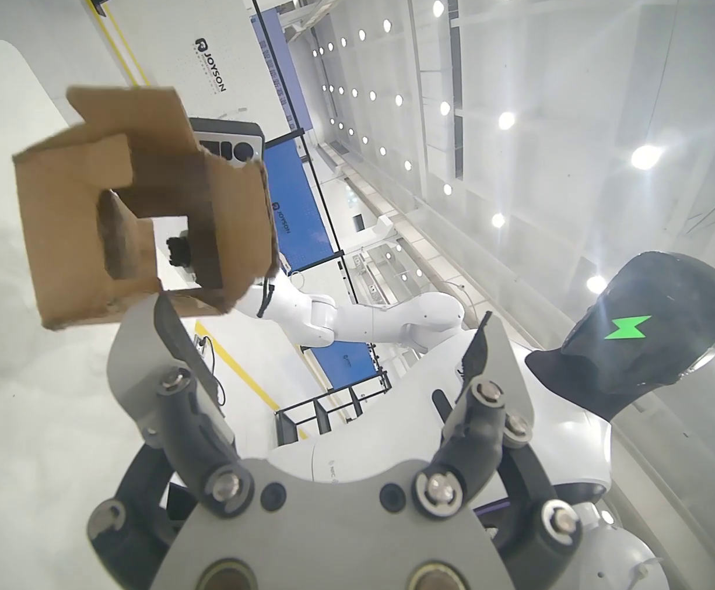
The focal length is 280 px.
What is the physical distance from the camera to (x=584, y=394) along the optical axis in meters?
0.419

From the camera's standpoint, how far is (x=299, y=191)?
293.2cm

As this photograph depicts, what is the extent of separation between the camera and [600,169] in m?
3.071

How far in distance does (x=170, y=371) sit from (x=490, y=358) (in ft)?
0.333

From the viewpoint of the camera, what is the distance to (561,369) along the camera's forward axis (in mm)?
445

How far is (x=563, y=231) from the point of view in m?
3.751

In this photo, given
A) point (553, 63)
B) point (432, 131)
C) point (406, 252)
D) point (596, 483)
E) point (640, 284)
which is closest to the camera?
point (596, 483)

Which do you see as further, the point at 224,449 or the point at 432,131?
the point at 432,131

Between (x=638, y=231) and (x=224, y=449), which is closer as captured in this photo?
(x=224, y=449)

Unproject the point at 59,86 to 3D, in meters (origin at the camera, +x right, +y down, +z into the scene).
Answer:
(-1.523, -1.082, 1.188)

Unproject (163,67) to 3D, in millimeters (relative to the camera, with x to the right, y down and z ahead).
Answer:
(-1574, -1868, 2064)

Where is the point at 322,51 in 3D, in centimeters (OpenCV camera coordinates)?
(-79.3, -561.2, 622.4)

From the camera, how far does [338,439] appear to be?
51.0cm

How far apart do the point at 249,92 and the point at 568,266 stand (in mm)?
4346

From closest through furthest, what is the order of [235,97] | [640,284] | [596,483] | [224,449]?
1. [224,449]
2. [596,483]
3. [640,284]
4. [235,97]

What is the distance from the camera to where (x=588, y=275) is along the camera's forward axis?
3.701m

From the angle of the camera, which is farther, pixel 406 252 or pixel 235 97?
pixel 406 252

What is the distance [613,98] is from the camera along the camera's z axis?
2.673 m

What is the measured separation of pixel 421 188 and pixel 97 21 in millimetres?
5367

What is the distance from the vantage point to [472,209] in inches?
199.99

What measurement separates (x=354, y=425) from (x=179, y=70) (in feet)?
9.873

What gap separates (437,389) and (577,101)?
13.222 feet

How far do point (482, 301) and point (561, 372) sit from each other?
546.0 cm
